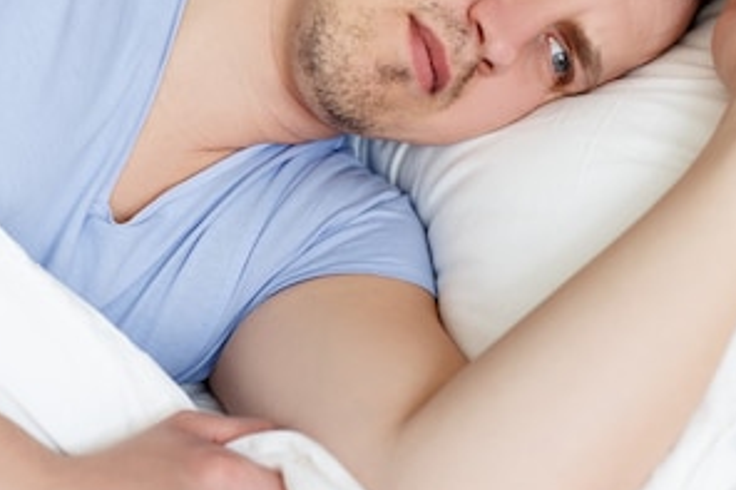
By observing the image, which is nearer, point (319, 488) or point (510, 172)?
point (319, 488)

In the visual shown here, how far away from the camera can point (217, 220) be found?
1336 millimetres

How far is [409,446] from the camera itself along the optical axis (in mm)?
1105

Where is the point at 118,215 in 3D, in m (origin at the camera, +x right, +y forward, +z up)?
(-0.17, 1.32, 0.02)

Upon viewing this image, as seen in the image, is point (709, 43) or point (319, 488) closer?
point (319, 488)

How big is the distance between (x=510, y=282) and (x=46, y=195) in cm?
31

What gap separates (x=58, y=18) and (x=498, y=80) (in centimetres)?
30

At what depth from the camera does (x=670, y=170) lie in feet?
3.98

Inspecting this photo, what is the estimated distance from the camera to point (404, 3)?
1.25 m

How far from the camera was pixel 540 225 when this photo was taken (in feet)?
4.04

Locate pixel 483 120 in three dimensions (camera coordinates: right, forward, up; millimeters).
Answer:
(78, 1303, 84)

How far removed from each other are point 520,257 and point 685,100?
0.50ft

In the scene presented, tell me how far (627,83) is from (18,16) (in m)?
0.41

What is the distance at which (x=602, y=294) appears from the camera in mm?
1103

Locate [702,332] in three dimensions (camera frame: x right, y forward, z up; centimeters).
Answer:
(19, 110, -5)

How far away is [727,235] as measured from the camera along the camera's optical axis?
3.65 ft

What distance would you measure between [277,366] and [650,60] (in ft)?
1.11

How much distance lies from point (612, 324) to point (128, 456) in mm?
286

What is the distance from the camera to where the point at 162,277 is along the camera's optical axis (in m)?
1.31

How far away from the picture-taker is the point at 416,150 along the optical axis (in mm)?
1392

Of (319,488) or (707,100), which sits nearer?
(319,488)
